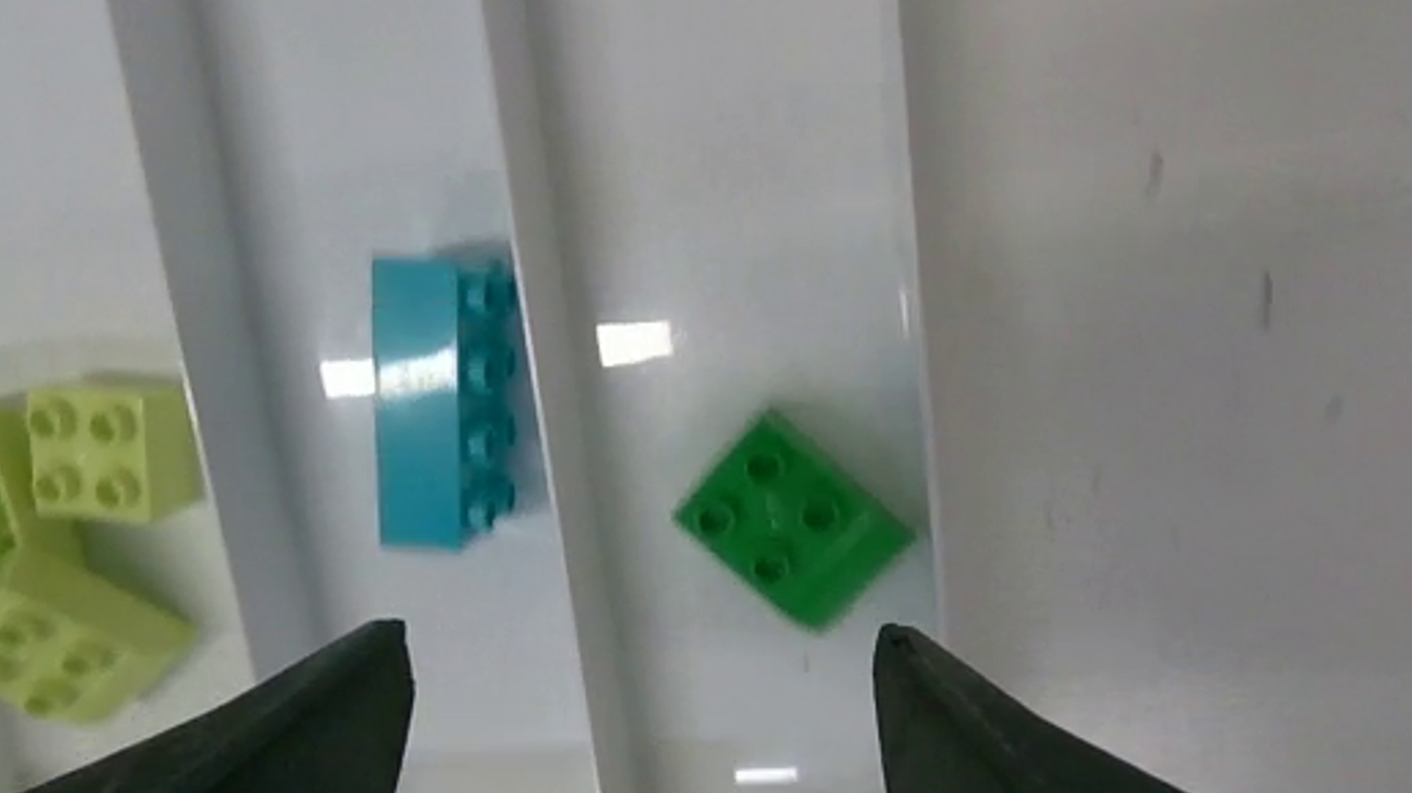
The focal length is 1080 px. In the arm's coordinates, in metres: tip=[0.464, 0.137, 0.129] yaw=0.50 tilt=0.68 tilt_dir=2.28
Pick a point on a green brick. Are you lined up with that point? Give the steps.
Green brick: pixel (794, 518)
Going straight down, the gripper lands at: (725, 514)
Offset right in the picture: about 0.015 m
Offset up in the picture: about 0.000 m
Picture right, in the arm's axes = (cos(yaw), sin(yaw)) = (cos(0.50), sin(0.50)) = (0.878, 0.479)
Picture up, in the arm's axes = (-sin(yaw), cos(yaw)) = (-0.479, 0.878)
Move = offset right * picture right + offset up * picture up = 0.015 * (0.878, 0.479) + 0.000 * (-0.479, 0.878) = (0.013, 0.007) m
New position = tip + move = (0.464, 0.137) + (0.013, 0.007) = (0.477, 0.144) m
Length of the move = sqrt(0.013^2 + 0.007^2) = 0.015 m
Lined up (within 0.02 m)? 0.015 < 0.02, so yes
